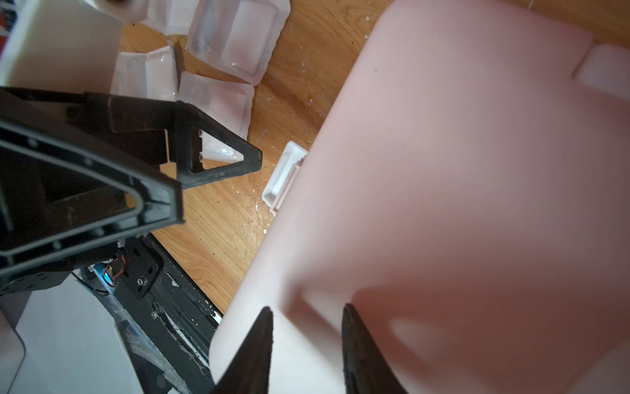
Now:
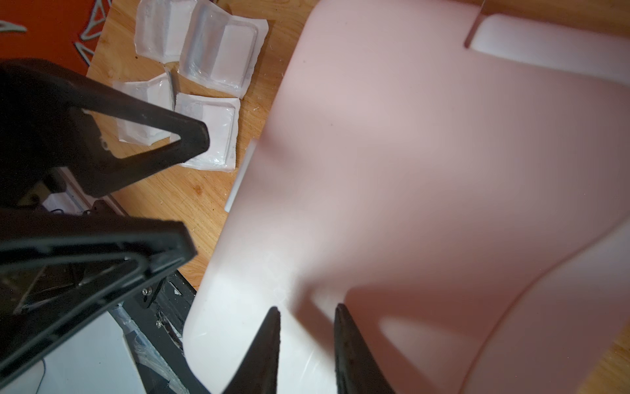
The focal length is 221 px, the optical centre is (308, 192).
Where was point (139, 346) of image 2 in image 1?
[132, 336]
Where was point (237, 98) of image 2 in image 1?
[251, 84]
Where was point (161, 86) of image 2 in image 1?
[162, 61]
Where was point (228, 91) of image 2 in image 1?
[241, 76]
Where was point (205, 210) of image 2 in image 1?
[209, 202]
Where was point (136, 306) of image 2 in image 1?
[129, 295]
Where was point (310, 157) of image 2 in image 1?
[372, 182]
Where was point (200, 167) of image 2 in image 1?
[205, 155]
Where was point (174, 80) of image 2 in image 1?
[178, 56]
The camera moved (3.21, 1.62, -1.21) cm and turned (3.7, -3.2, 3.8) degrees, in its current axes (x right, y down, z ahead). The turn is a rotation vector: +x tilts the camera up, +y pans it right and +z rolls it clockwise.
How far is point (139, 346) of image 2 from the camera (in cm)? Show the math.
Match in image 1: (132, 336)
Lens distortion: small, but non-square pixels can throw off triangulation
Estimated depth ≈ 35.7 cm
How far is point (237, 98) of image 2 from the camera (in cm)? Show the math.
Match in image 1: (251, 84)
Lens distortion: small, but non-square pixels can throw off triangulation
Estimated depth ≈ 29.7 cm
